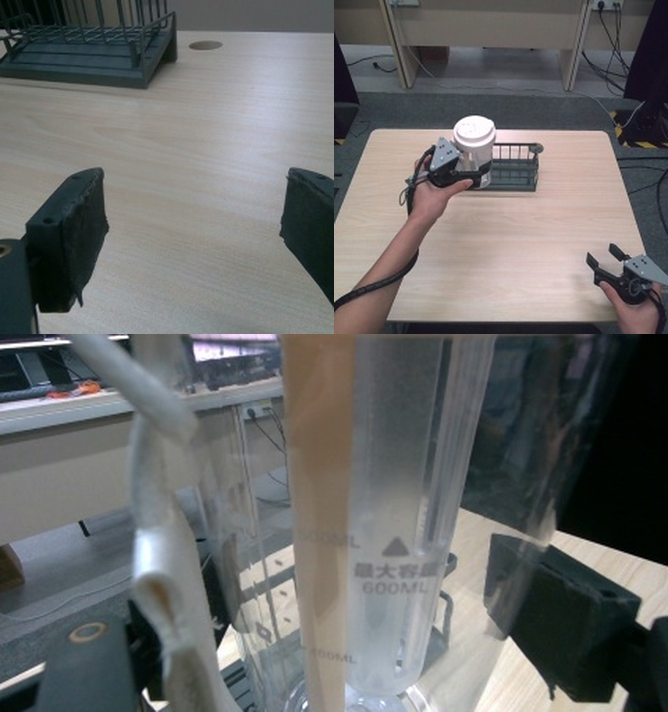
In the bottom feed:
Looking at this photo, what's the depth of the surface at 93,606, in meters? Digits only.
1.375
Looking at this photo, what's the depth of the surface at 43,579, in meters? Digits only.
1.552
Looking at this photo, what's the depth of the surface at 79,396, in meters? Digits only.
1.217
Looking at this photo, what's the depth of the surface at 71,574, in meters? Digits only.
1.574
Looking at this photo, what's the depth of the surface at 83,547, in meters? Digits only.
1.773
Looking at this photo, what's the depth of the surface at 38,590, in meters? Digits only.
1.487
